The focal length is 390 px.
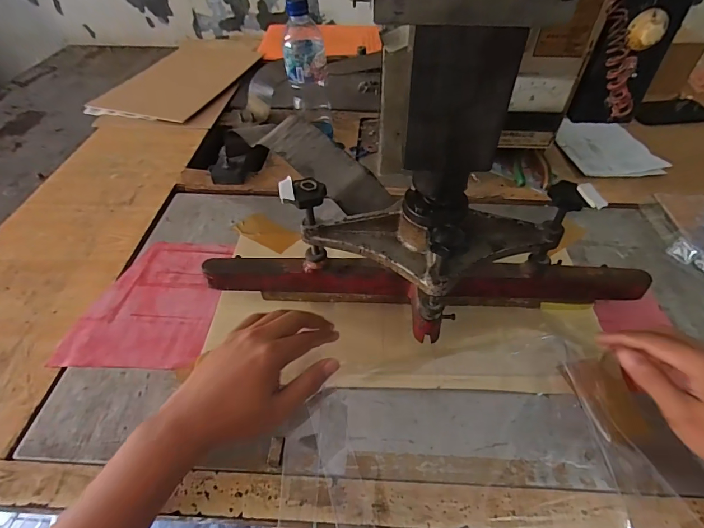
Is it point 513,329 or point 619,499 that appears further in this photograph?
point 513,329

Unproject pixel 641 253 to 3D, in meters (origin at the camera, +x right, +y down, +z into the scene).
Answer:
(0.400, -0.015, 0.526)

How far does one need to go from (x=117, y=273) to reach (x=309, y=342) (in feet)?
1.016

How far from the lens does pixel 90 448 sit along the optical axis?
369 mm

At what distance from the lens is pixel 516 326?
0.444 metres

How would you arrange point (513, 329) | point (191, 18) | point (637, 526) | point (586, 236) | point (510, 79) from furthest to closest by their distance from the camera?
point (191, 18)
point (586, 236)
point (513, 329)
point (637, 526)
point (510, 79)

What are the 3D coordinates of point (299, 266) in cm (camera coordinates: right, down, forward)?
(-5.7, 0.3, 43.7)

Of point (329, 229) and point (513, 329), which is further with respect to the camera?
point (513, 329)

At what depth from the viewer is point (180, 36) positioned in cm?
166.1

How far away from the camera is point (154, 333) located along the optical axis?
454mm

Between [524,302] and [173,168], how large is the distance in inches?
23.53

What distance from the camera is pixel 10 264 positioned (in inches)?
21.49

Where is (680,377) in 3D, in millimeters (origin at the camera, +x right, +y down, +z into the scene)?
(275, 95, 316)

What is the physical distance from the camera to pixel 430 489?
33.8 cm

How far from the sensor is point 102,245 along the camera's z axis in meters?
0.561

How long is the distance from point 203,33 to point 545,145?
160.6 cm

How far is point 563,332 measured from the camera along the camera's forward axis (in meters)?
0.425

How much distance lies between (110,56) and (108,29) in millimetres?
764

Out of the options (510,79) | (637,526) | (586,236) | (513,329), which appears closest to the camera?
(510,79)

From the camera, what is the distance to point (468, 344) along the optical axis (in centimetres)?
42.9

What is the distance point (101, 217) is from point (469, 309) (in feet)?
1.803

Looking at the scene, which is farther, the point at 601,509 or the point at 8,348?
the point at 8,348
